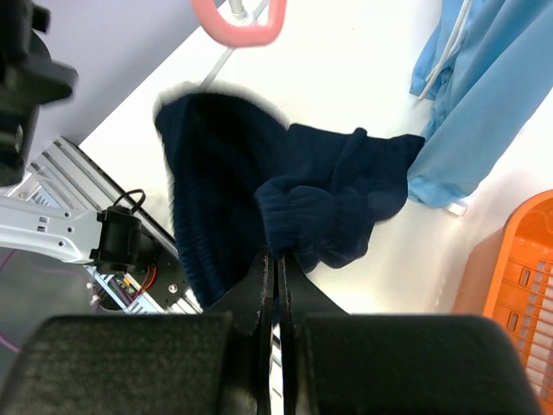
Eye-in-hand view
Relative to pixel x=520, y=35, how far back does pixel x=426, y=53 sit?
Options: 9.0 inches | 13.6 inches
13.6 inches
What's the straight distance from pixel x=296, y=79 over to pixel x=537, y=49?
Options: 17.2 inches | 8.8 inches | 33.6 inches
17.2 inches
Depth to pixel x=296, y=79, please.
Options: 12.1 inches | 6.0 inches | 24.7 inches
24.7 inches
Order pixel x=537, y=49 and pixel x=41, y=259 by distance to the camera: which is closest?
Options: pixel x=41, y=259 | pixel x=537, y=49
pixel x=537, y=49
